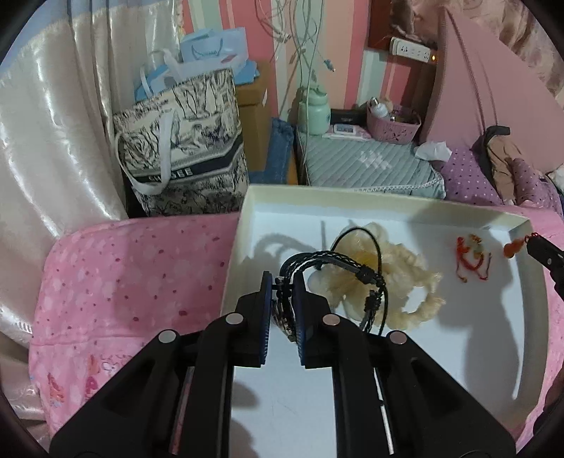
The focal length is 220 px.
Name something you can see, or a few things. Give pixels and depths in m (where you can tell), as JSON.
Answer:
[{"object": "patterned tote bag", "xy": [183, 140], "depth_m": 0.324}, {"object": "white tray", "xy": [243, 225], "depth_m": 0.143}, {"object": "black braided cord bracelet", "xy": [338, 262]}, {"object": "cream scrunchie", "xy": [405, 278], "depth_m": 0.123}]

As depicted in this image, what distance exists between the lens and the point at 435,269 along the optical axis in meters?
0.147

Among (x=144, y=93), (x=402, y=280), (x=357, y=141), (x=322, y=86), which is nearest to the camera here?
(x=402, y=280)

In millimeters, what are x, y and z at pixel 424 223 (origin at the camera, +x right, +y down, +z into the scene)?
(128, -1, 165)

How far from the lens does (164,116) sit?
275mm

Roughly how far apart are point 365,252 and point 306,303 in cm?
6.9

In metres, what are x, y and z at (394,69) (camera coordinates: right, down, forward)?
(0.392, -0.540, 0.536)

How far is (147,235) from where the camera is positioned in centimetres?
17.7

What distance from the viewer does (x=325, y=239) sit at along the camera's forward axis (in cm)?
16.4

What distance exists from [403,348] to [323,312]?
0.036 m

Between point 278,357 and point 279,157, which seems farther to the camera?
point 279,157

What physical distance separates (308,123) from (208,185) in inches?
16.77

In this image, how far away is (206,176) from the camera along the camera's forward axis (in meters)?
0.388

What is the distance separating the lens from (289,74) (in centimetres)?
59.3

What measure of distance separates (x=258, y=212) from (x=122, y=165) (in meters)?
0.321

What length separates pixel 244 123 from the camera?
0.465m

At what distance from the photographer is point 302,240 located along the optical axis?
165mm

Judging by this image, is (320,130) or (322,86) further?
(320,130)
